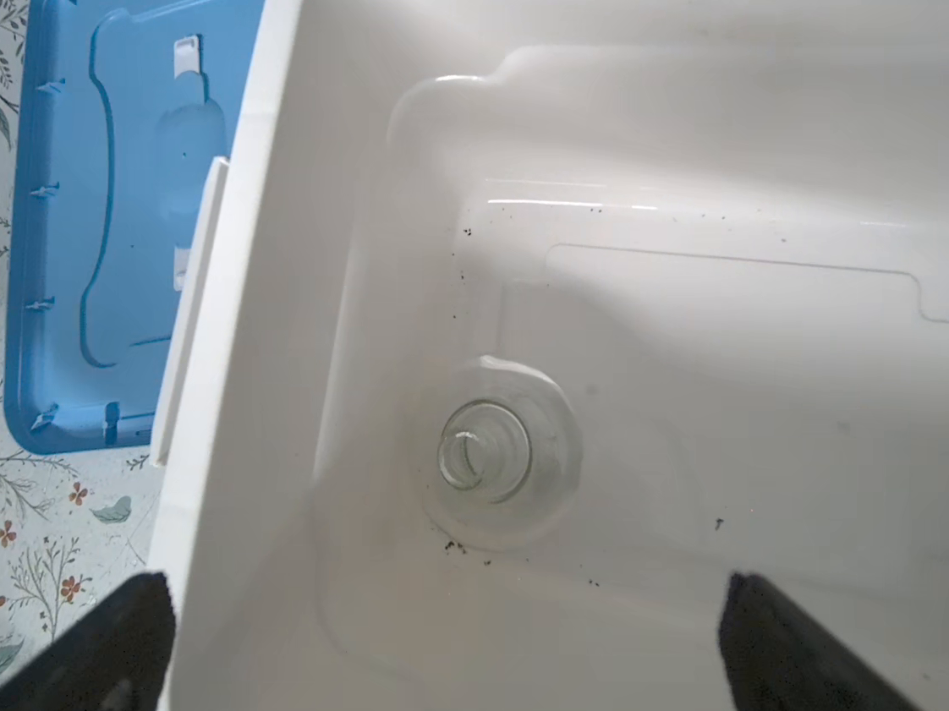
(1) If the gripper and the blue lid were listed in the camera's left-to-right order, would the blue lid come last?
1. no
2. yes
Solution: 1
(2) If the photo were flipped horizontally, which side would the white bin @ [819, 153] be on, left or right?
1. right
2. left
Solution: 2
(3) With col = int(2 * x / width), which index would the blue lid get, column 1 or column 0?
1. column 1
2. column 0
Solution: 2
